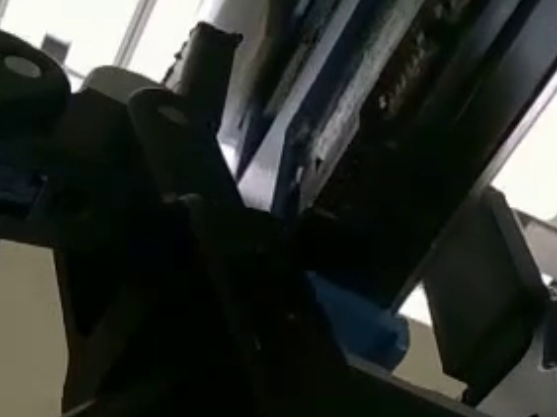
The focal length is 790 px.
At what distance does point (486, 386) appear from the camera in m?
0.122

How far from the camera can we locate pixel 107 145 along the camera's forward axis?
107 millimetres

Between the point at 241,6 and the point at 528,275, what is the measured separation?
13.8 cm

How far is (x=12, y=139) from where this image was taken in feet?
0.318

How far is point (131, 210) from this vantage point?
0.104 m

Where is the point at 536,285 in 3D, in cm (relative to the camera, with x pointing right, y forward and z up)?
(4.1, 12.5, -1.2)

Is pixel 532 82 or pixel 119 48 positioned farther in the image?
pixel 119 48

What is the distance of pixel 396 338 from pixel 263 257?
0.025 m

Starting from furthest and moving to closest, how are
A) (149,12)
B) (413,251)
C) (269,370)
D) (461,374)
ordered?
(149,12)
(461,374)
(413,251)
(269,370)

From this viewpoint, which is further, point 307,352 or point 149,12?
point 149,12

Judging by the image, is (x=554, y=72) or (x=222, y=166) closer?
(x=554, y=72)

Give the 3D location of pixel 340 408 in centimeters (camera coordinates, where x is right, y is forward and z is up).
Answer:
(0.6, 7.5, -1.9)

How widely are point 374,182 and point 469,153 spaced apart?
0.039ft

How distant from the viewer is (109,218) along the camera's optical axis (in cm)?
10.5

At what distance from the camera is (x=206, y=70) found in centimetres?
13.1

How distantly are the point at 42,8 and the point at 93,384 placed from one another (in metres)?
0.174

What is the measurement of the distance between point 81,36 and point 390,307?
177 millimetres

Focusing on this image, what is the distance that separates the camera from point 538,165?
244 millimetres

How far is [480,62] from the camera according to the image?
8.5cm

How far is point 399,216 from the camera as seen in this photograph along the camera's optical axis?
3.78 inches

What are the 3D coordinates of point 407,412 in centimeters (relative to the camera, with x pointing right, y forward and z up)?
(1.5, 9.1, -2.3)

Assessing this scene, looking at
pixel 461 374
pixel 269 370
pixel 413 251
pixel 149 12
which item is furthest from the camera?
pixel 149 12
